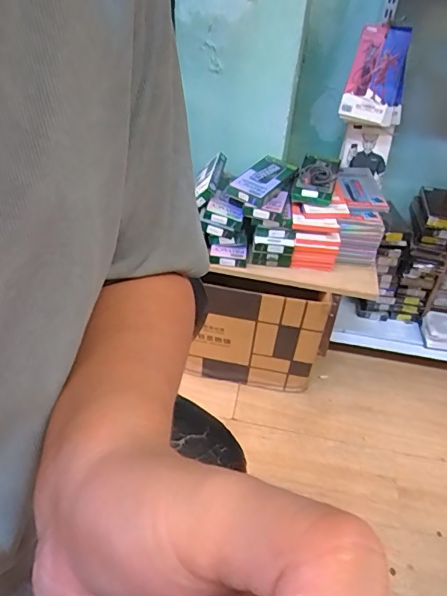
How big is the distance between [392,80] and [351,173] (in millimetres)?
230

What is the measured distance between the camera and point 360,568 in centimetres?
8.8

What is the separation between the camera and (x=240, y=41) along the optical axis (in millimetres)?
1067

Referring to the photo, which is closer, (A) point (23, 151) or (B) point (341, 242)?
(A) point (23, 151)

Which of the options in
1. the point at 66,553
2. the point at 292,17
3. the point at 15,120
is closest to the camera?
the point at 66,553

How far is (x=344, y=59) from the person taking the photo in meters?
1.248

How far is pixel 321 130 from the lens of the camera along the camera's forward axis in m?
1.345

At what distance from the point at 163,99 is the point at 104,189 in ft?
0.239

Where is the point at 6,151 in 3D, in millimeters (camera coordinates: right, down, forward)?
(-92, -63, 197)

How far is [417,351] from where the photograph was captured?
48.76 inches

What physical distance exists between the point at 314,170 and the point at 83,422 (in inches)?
40.31

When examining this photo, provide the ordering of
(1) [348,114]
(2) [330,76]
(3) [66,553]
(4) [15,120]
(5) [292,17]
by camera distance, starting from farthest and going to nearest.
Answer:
(2) [330,76] → (1) [348,114] → (5) [292,17] → (4) [15,120] → (3) [66,553]

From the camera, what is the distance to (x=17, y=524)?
9.80 inches

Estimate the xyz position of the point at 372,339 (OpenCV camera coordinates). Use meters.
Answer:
(0.410, 0.113, 1.266)

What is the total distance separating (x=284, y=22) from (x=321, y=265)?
0.551 metres

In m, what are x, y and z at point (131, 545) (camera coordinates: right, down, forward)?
(-0.025, 0.066, 0.123)

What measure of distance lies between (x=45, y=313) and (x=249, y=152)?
3.213 ft

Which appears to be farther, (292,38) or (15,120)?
(292,38)

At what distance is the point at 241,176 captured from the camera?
3.377ft

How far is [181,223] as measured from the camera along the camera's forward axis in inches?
13.02

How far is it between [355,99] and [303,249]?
418 millimetres

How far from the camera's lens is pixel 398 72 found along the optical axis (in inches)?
43.58
